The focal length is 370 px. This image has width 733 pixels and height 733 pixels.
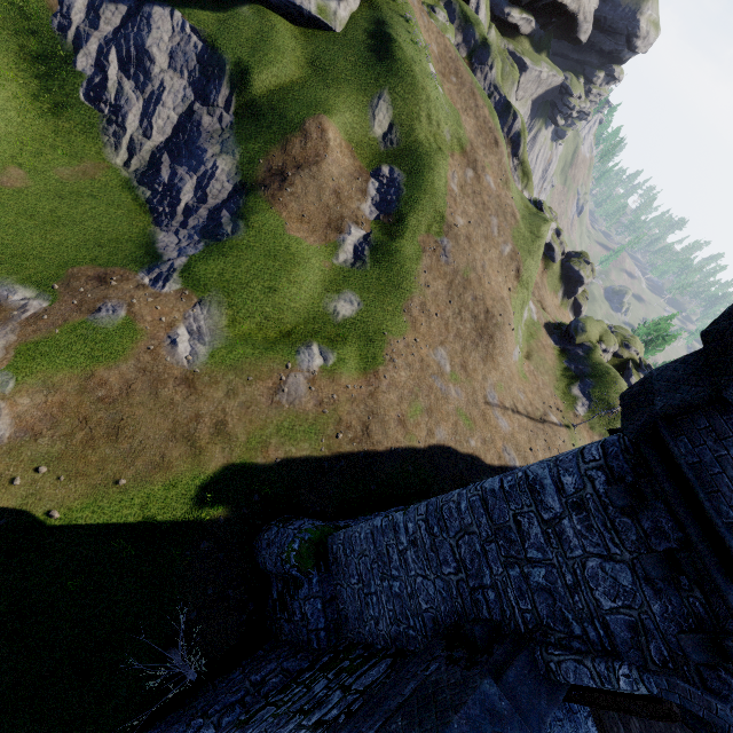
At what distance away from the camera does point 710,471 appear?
4.66m

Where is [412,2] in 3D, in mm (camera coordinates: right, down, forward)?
(4616, -36184, 36469)

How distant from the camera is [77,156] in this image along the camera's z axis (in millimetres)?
25453

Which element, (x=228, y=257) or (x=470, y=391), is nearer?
(x=228, y=257)

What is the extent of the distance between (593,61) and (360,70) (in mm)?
71751

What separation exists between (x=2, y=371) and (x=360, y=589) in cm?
1678

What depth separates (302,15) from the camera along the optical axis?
29922 millimetres

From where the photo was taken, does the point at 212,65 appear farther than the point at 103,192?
Yes

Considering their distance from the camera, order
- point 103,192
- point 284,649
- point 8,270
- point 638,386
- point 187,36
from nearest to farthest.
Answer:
point 638,386, point 284,649, point 8,270, point 103,192, point 187,36

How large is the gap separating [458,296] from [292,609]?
2382 cm

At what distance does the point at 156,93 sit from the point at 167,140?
329 cm

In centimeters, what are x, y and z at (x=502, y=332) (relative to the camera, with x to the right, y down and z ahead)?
(1116, -278, 3014)

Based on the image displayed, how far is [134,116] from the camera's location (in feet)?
88.3

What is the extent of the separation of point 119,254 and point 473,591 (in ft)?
83.2

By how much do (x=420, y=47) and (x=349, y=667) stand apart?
1754 inches

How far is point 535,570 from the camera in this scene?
7.07m

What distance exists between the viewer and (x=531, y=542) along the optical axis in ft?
23.5

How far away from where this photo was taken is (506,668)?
6.54m

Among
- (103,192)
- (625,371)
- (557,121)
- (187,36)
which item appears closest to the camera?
(103,192)

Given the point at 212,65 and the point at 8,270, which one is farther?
the point at 212,65

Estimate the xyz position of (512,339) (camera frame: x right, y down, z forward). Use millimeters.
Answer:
(12563, -2316, 31531)

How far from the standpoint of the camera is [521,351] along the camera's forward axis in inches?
1404

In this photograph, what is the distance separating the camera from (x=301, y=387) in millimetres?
20422
